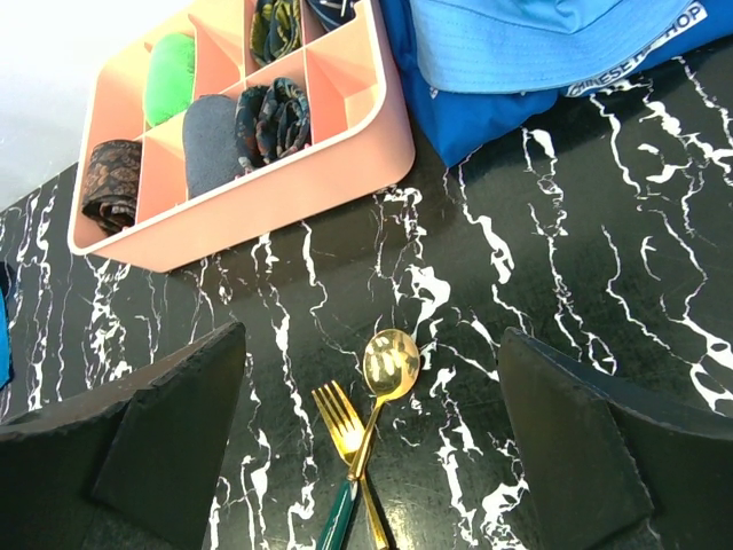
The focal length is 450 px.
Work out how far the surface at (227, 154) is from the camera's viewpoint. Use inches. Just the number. 13.4
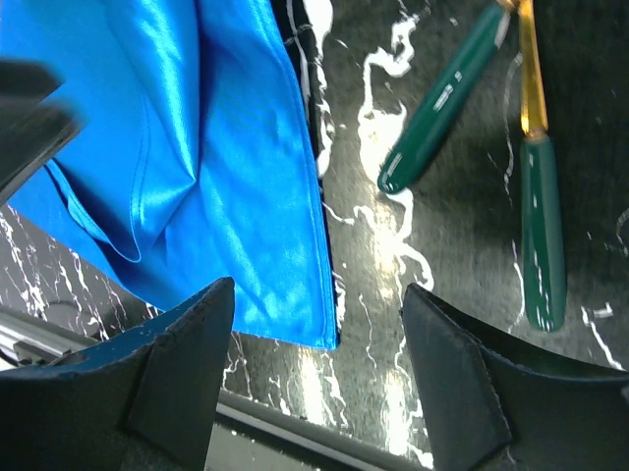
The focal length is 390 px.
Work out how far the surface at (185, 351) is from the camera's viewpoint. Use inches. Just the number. 3.8
